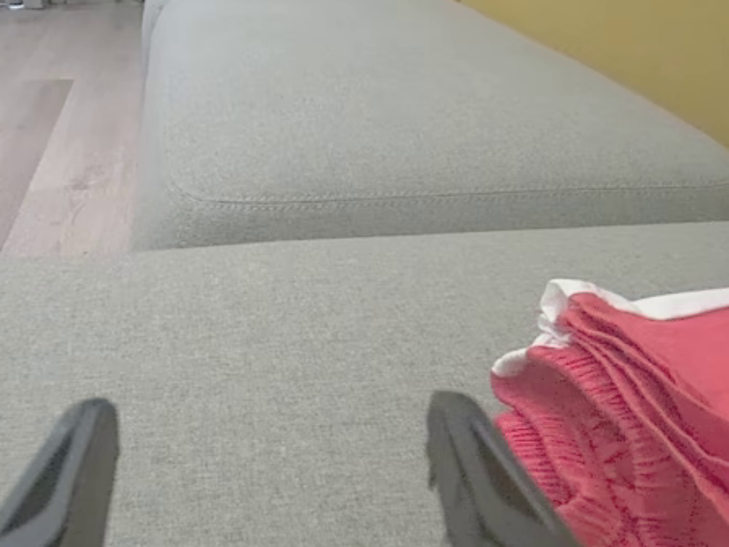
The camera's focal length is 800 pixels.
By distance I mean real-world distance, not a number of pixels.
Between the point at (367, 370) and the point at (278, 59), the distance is 673 mm.
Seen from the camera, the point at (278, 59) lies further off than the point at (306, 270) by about 494 mm.
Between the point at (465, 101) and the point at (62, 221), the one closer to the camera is the point at (465, 101).
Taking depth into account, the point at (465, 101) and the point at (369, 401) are 525 mm apart.
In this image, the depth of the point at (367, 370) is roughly 341 mm.
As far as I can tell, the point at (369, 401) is 321 mm from the camera.
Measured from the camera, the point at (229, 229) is 636 mm away.
